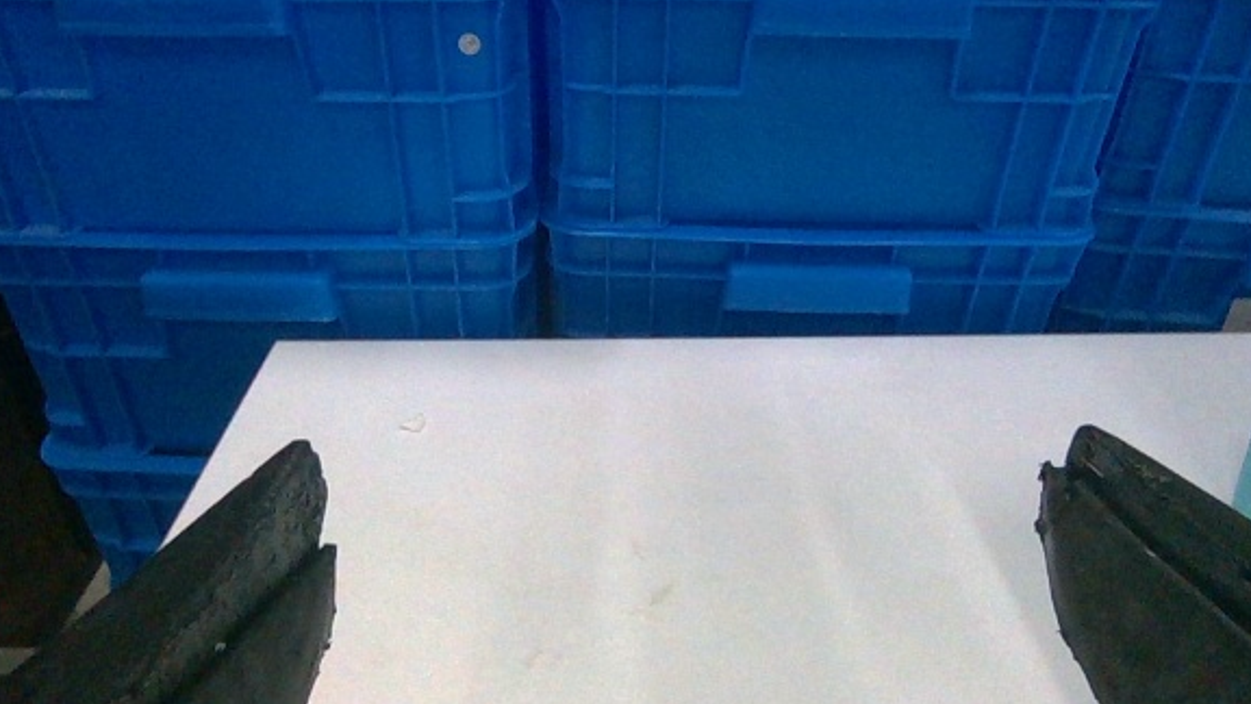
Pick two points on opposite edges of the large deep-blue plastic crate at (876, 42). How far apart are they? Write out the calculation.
Real size ≈ 30.2 cm
Edges: (549, 40), (1133, 45)
Apparent size = √((1133 - 549)² + (45 - 40)²) = 584 px
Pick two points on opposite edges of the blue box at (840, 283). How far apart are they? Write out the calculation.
Real size ≈ 30.3 cm
Edges: (552, 280), (1062, 286)
Apparent size = √((1062 - 552)² + (286 - 280)²) = 510 px
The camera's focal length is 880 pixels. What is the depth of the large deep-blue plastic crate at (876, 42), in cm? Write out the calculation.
Distance = focal length · real size / apparent size = 880 · 30.2 / 584 = 45.5 cm
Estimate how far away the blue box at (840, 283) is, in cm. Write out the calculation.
Distance = focal length · real size / apparent size = 880 · 30.3 / 510 = 52.3 cm
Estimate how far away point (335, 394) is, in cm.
45.4
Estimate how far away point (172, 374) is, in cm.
52.3
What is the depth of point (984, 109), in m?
0.464
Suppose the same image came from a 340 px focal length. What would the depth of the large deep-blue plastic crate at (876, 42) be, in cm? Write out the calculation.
Distance = focal length · real size / apparent size = 340 · 30.2 / 584 = 17.6 cm
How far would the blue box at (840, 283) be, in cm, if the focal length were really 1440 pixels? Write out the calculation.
Distance = focal length · real size / apparent size = 1440 · 30.3 / 510 = 85.6 cm
